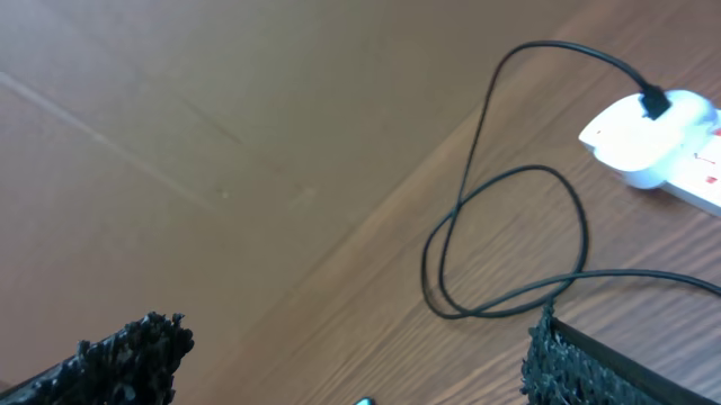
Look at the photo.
how far is the white plug away from the gripper tips
A) 5 centimeters B) 9 centimeters C) 27 centimeters D) 15 centimeters
C) 27 centimeters
